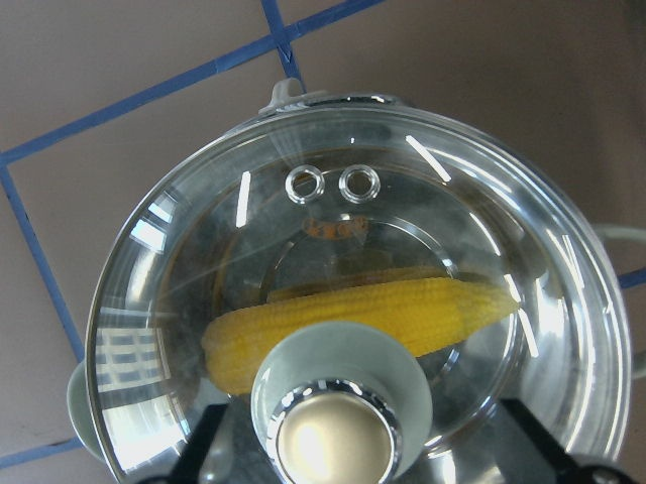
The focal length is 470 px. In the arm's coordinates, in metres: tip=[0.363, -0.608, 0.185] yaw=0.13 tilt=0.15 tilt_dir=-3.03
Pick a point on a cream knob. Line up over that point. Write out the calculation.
Cream knob: at (328, 444)
Going straight down, the gripper lands at: (360, 414)
Gap right in the image ≈ -0.009 m
Gap up in the image ≈ -0.005 m
Image right, in the arm's axes = (cos(yaw), sin(yaw)) = (cos(0.13), sin(0.13)) = (0.992, 0.130)
Image up, in the arm's axes = (-sin(yaw), cos(yaw)) = (-0.130, 0.992)
Move = gap right × image right + gap up × image up = -0.009 × (0.992, 0.130) + (-0.005) × (-0.130, 0.992) = (-0.008, -0.006) m
New position = tip + move = (0.363, -0.608) + (-0.008, -0.006) = (0.355, -0.614) m
Length of the move = √((-0.008)² + (-0.006)²) = 0.010 m
Lined up to begin with (within 0.02 m)? 0.010 < 0.02, so yes
